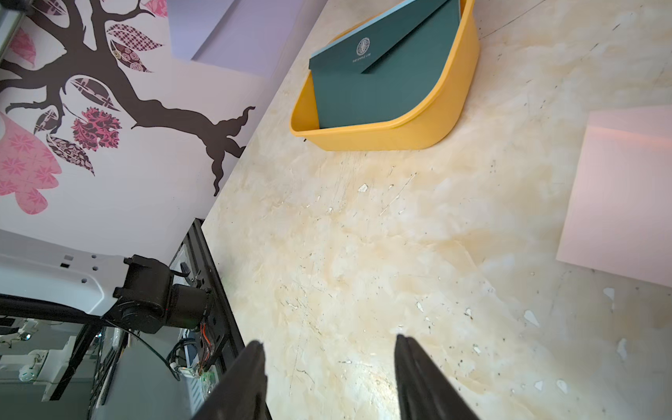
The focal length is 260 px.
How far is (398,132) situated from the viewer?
0.257 m

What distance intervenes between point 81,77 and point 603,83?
79.2 centimetres

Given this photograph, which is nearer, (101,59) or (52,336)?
(101,59)

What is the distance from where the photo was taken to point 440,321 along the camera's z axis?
218mm

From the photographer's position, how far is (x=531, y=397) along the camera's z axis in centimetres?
16.9

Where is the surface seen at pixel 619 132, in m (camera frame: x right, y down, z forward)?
(0.197, -0.050, 0.186)

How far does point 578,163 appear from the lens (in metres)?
0.195

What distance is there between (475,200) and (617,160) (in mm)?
89

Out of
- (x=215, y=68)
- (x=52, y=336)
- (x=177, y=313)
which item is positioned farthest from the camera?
(x=52, y=336)

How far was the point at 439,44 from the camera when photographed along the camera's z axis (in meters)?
0.261

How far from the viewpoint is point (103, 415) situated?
24.85 inches

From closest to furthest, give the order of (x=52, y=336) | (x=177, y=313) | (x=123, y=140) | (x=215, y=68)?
(x=177, y=313) < (x=123, y=140) < (x=215, y=68) < (x=52, y=336)

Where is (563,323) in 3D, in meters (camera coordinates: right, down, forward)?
(0.143, 0.067, 0.171)

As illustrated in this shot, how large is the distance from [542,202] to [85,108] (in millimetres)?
771

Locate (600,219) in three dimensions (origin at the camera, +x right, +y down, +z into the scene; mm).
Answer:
(173, 6, 177)

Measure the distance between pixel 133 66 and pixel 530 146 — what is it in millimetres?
719

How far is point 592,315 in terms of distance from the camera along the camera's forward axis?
6.44 inches

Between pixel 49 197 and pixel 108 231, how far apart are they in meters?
0.123

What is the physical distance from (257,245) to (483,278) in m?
0.349

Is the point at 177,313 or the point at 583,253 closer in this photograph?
the point at 583,253

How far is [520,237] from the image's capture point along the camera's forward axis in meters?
0.202

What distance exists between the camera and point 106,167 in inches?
22.80

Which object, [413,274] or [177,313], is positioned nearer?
[413,274]
